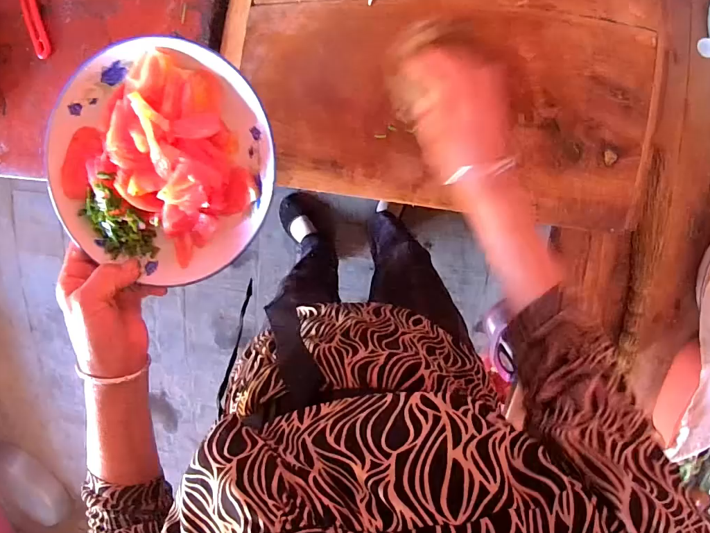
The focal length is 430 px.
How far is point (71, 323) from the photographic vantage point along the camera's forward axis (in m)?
0.27

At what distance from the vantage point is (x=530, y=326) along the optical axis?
1.126ft

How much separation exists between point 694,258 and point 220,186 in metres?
0.72

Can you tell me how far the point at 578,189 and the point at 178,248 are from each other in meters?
0.42

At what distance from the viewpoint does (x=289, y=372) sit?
354mm

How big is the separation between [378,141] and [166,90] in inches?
8.52

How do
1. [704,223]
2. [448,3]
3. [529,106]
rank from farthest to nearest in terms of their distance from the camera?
1. [704,223]
2. [529,106]
3. [448,3]

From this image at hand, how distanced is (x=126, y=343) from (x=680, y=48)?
755 mm

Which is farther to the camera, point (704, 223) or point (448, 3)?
point (704, 223)

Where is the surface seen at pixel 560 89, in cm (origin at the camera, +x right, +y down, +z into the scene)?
(22.3, -18.7, 39.6)

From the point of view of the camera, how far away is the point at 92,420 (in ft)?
0.94

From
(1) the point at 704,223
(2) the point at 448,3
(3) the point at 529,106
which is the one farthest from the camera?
(1) the point at 704,223

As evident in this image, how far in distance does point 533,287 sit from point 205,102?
1.028 ft

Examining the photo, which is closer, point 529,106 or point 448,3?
point 448,3

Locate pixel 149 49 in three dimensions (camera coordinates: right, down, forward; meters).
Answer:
(-0.145, -0.147, 0.244)

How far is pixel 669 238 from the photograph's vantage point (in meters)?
0.54

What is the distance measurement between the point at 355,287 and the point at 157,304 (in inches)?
26.68

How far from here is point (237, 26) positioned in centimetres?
36.1

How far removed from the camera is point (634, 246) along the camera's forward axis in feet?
1.72

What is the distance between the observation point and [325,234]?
3.687 feet

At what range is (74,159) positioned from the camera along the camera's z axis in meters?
0.28

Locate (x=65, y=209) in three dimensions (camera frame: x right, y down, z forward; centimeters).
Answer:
(-22.9, -3.9, 28.1)
